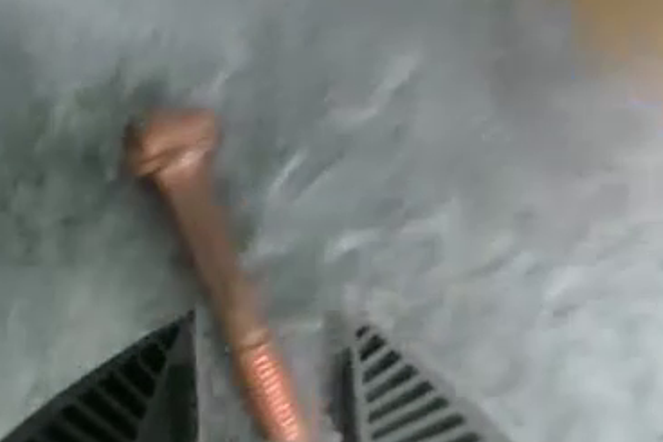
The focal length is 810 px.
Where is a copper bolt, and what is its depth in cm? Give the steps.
Pixel: (211, 266)
Edges: (160, 108), (259, 431)
Apparent size = √((259 − 160)² + (431 − 108)²) = 338 px
Physical size ≈ 6.4 cm
Depth = focal length × physical size ÷ apparent size = 810 × 6.4 ÷ 338 = 15.3 cm
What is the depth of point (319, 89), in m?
0.17
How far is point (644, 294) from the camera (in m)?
0.19
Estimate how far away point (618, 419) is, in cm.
18.3
